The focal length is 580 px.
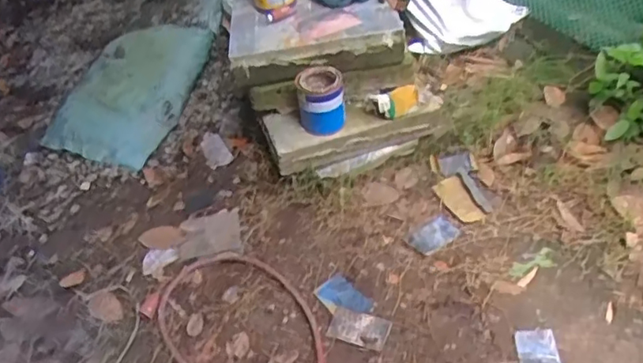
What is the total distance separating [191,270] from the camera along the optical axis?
4.236 feet

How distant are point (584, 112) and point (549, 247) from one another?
474mm

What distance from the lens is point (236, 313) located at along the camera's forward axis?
1.18m

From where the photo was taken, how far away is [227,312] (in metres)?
1.19

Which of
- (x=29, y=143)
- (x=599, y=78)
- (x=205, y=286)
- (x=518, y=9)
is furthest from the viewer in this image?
(x=518, y=9)

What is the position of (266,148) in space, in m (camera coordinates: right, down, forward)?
(-0.139, -0.084, 1.464)

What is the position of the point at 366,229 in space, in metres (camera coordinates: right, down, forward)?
(0.104, 0.111, 1.331)

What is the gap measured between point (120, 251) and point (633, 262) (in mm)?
1094

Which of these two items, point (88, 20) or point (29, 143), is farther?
point (88, 20)

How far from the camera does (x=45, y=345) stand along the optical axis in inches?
44.24

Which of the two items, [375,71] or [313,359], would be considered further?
[375,71]

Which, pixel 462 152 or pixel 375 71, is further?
pixel 462 152

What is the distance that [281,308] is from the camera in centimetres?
116.2

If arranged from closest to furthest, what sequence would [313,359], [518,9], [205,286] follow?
[313,359] < [205,286] < [518,9]

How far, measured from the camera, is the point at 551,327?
1.09 metres

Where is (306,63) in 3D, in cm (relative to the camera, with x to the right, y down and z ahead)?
(-3.6, -27.8, 137.0)

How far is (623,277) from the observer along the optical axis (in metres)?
1.16

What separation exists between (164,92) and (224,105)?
19.9cm

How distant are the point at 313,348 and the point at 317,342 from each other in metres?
0.01

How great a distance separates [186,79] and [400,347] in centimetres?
108.0

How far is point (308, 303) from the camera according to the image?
1172mm

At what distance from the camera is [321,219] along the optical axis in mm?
1337

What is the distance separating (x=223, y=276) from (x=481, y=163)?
2.275ft
